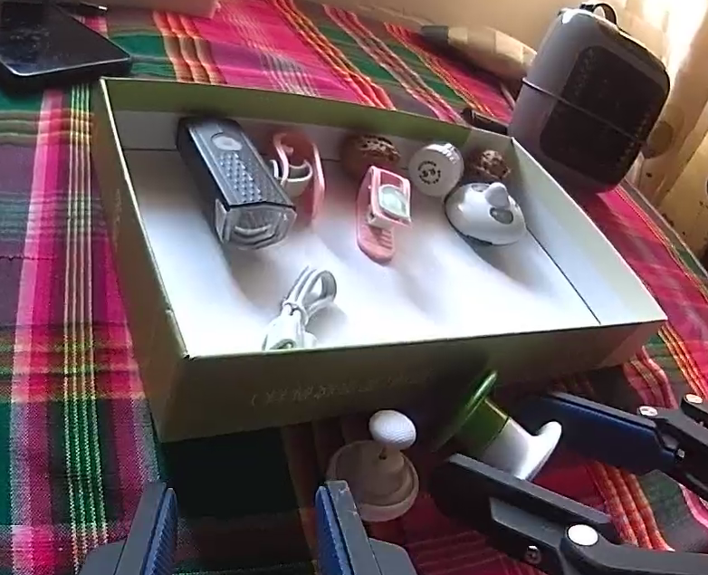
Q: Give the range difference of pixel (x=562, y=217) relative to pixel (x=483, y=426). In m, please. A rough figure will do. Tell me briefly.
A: Just about 0.14 meters.
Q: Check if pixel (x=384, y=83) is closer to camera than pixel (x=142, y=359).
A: no
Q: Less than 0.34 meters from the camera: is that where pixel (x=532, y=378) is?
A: yes
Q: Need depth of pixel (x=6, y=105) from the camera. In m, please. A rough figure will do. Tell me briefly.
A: Somewhere near 0.22 meters.
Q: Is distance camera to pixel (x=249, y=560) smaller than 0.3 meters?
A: yes
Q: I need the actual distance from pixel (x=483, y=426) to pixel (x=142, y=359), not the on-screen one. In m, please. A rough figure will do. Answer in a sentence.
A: They're about 0.10 meters apart.
